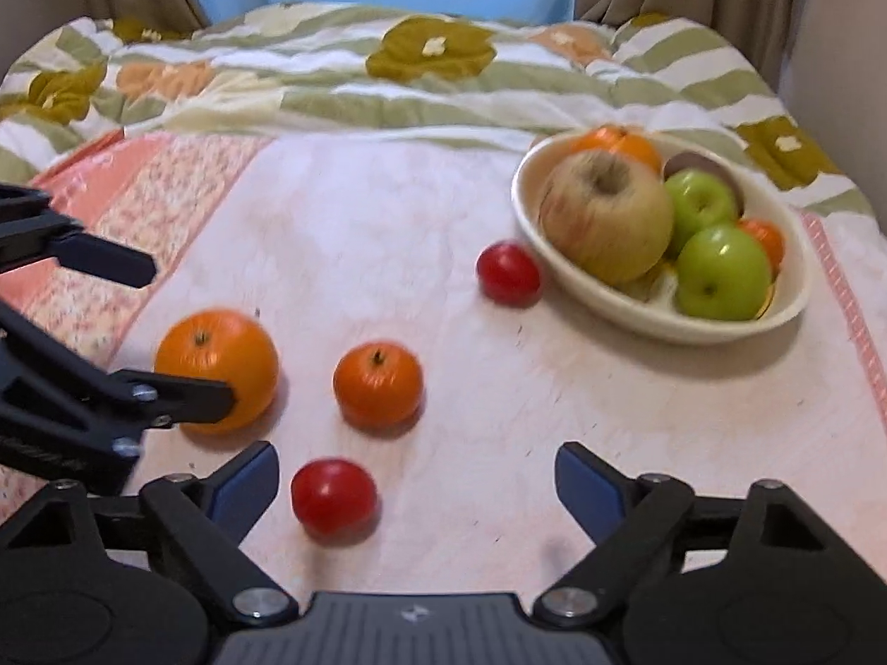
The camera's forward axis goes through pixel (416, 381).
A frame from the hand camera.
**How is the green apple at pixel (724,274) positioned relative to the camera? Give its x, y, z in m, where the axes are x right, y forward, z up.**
(0.157, 0.231, 0.027)

